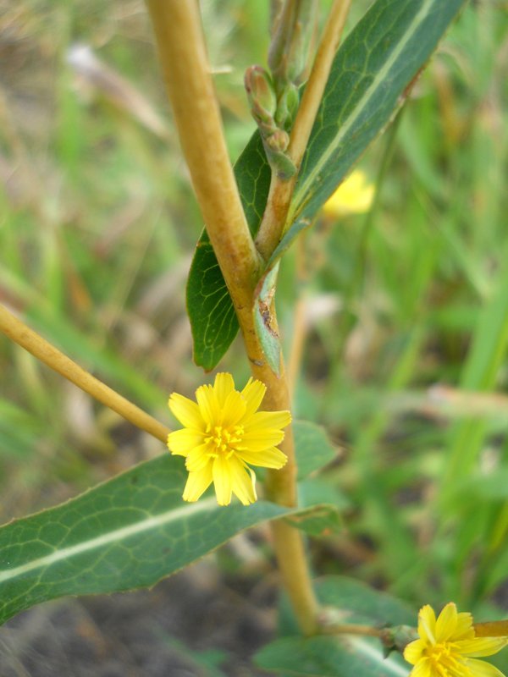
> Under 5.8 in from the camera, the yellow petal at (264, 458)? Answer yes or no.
Yes.
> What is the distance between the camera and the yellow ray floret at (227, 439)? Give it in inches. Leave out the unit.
4.0
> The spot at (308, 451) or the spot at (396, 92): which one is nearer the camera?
spot at (396, 92)
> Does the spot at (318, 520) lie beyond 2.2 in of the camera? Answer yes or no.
Yes.
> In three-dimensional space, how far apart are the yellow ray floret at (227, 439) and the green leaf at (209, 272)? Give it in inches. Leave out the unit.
0.8
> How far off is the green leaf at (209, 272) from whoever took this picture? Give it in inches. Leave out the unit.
3.6
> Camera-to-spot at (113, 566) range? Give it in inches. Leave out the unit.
3.9
